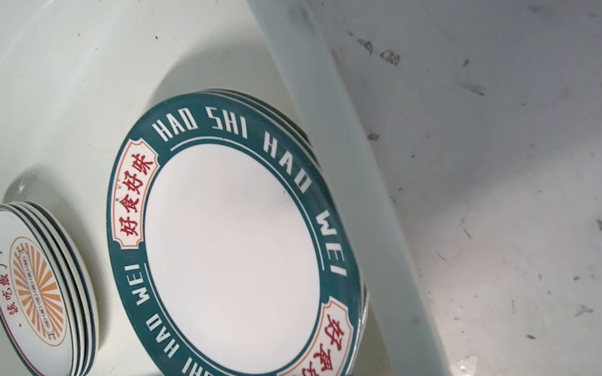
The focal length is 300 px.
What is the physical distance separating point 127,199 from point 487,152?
200 mm

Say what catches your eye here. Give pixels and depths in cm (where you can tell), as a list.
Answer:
- teal lettered-band plate (234,258)
- orange sunburst plate (31,295): 28.6 cm

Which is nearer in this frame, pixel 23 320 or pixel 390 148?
pixel 390 148

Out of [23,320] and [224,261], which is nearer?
[224,261]

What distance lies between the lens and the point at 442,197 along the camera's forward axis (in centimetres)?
13.6

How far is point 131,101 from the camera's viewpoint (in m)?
0.213

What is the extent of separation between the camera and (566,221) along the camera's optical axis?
11.9cm

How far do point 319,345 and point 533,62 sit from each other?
0.464ft

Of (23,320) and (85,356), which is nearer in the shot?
(85,356)

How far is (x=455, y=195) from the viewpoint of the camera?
0.440ft

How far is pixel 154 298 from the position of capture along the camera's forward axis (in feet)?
0.645

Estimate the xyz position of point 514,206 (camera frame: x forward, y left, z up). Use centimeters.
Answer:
(12.5, -8.6, -0.8)

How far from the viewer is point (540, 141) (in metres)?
0.121

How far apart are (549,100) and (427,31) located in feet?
0.170

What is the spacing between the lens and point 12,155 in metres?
0.272

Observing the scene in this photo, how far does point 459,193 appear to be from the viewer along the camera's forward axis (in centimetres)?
13.4

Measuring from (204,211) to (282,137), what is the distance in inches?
2.98

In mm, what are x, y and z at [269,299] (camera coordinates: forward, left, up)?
(162, 18, -60)
